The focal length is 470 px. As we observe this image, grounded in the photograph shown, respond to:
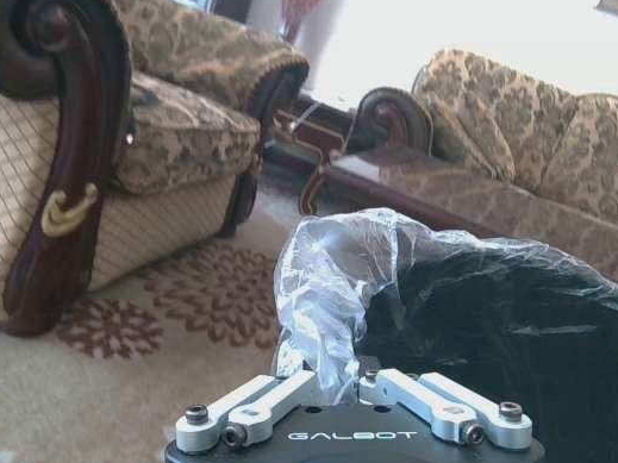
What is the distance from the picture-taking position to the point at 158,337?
100.1 cm

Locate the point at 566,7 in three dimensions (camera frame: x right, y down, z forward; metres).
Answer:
(1.268, -1.102, 2.349)

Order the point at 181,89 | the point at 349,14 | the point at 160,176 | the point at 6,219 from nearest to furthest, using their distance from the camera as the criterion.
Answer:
the point at 6,219
the point at 160,176
the point at 181,89
the point at 349,14

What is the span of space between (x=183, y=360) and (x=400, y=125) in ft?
4.152

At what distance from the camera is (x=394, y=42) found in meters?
2.612

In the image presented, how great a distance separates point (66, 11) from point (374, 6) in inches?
88.99

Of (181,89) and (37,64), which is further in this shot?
(181,89)

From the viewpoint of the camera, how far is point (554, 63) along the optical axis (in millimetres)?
2411

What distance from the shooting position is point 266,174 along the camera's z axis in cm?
260.0

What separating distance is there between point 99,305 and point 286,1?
81.85 inches

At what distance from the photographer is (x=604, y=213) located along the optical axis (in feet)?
7.048

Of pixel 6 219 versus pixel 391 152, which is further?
pixel 391 152

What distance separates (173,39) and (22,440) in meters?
1.176

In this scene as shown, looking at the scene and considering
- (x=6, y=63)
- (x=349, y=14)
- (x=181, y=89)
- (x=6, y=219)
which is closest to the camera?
(x=6, y=63)

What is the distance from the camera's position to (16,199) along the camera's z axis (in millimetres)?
764

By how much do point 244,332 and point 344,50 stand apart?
2.044 meters

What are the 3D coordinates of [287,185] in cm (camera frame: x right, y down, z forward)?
(-11.6, -24.7, 255.9)

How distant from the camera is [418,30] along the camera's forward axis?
256.4cm

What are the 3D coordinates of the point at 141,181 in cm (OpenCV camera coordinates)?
(-33.6, -9.9, 94.7)

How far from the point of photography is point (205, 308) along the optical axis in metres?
1.166

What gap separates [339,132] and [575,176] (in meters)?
1.144

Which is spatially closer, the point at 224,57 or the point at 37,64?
the point at 37,64

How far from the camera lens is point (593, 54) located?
7.721 ft
